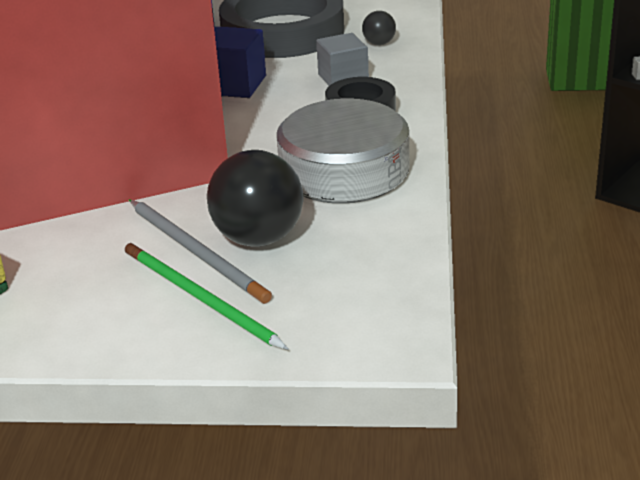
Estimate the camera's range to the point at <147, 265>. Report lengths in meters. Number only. 0.659
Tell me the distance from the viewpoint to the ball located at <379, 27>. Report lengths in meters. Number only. 0.896
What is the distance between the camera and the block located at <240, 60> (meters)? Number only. 0.828
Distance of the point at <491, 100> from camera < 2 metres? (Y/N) N
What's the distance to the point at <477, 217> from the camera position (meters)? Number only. 2.280
